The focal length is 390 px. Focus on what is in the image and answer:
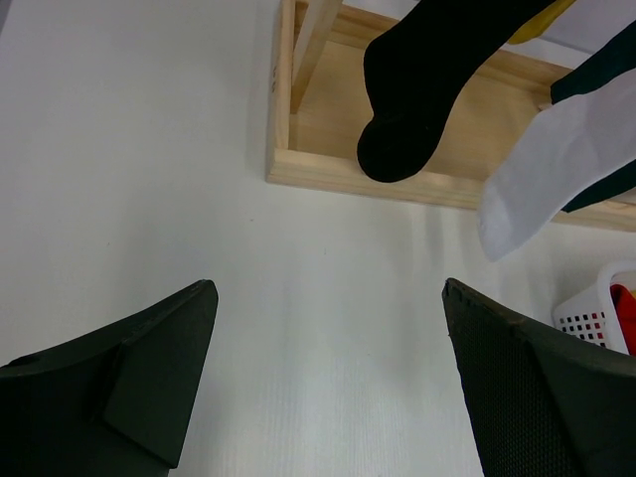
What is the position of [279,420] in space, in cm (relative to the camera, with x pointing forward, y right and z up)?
(36.2, -4.1, -17.0)

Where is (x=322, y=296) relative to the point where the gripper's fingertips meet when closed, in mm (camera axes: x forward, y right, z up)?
(262, -2, -42)

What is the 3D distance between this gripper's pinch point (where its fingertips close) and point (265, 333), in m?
0.25

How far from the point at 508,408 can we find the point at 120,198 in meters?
0.39

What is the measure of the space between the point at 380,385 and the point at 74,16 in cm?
52.1

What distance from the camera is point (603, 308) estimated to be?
0.39 m

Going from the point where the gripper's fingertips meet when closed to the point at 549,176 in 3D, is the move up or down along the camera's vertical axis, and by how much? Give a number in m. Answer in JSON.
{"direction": "up", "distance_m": 0.069}

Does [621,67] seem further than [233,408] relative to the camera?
Yes

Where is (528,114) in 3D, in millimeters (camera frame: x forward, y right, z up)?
(594, 317, 192)

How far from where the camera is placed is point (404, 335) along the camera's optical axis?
426 millimetres

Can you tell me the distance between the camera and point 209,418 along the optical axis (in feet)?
1.13

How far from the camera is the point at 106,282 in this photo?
1.165 ft

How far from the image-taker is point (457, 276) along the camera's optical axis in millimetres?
469

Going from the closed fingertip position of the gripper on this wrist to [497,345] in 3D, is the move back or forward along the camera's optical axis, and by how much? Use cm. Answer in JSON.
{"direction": "back", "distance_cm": 4.9}

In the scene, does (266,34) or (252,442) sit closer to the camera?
(252,442)

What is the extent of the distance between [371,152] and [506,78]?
0.36 metres

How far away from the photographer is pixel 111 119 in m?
0.40

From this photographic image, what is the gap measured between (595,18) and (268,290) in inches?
28.99

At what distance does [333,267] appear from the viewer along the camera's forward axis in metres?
0.42

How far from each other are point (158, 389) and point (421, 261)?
15.48 inches

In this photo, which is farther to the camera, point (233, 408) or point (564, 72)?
point (564, 72)

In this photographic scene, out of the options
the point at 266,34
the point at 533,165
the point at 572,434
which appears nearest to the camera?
the point at 572,434

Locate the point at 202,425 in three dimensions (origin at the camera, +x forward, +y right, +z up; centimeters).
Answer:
(34.2, -10.7, -16.6)

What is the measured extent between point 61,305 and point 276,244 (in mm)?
204

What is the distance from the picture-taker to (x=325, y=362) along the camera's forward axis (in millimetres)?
391

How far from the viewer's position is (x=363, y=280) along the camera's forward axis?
431 millimetres

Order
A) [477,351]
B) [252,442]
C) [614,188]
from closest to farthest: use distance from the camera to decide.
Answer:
1. [477,351]
2. [252,442]
3. [614,188]
